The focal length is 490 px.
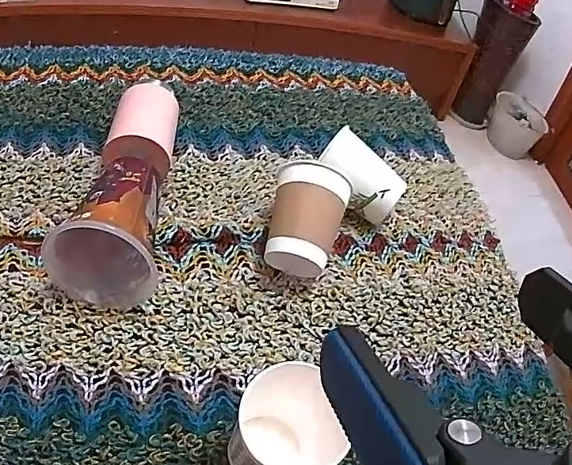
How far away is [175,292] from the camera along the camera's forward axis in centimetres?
39.5

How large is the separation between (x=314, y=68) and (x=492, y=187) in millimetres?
1321

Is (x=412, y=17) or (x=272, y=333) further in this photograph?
(x=412, y=17)

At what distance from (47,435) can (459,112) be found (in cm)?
199.6

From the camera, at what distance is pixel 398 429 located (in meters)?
0.087

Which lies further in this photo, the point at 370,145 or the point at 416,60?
the point at 416,60

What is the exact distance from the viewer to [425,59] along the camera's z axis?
1677 millimetres

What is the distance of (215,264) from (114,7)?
1.153m

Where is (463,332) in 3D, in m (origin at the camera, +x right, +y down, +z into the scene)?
(0.176, 0.095, 0.447)

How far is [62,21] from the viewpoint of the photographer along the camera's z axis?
1233 millimetres

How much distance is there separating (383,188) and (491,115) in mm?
1732

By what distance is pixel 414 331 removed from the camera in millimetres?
432

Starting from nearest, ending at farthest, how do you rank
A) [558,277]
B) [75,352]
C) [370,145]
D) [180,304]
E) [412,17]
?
[558,277], [75,352], [180,304], [370,145], [412,17]

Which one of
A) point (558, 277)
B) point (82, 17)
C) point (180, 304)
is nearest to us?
point (558, 277)

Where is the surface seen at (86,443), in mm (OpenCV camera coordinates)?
(-131, 152, 300)

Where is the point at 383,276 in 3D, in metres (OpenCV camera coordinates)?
(0.096, 0.042, 0.464)

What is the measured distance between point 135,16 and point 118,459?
1.310 m

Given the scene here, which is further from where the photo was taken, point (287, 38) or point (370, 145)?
point (287, 38)

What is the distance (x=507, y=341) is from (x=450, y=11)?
155.3cm

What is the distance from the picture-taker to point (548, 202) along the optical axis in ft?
5.940

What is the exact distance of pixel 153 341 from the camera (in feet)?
1.188

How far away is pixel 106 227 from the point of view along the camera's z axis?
0.312m

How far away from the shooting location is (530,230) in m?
1.666
